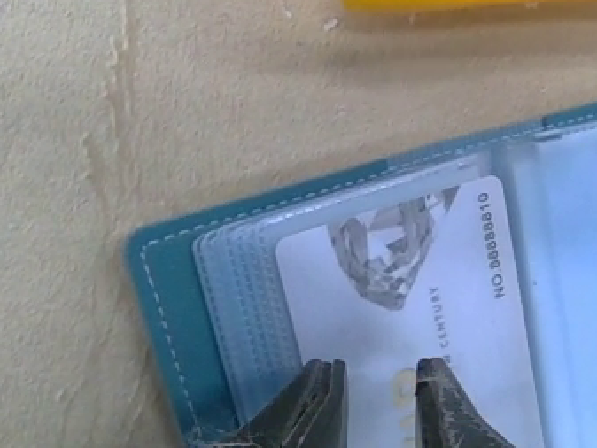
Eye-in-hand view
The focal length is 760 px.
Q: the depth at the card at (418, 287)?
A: 0.162m
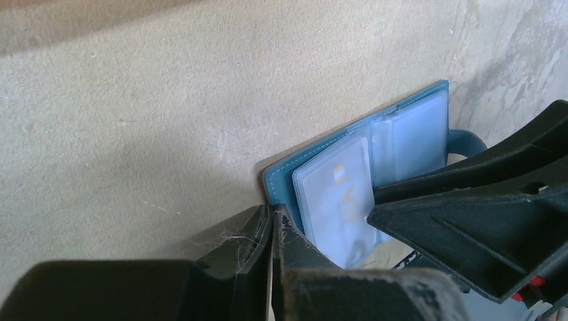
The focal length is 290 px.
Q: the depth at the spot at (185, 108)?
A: 0.116m
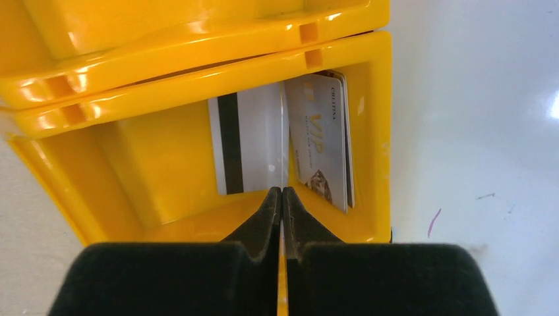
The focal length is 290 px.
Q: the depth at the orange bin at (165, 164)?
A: 0.192m
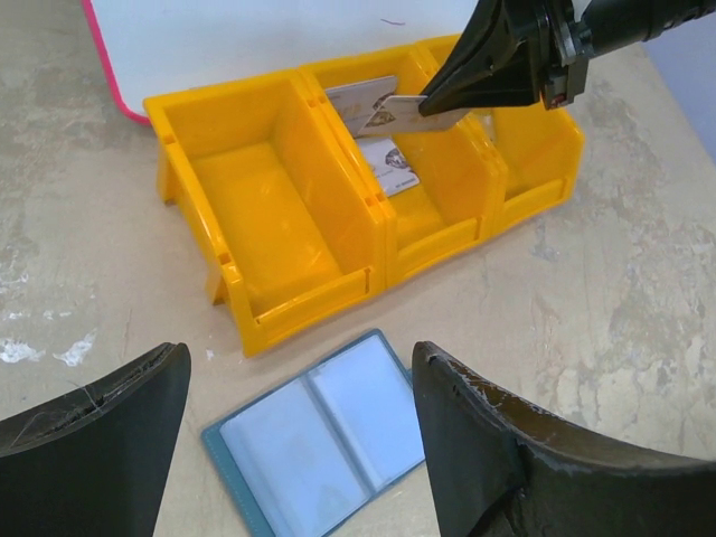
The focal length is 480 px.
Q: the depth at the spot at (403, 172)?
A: 0.458m
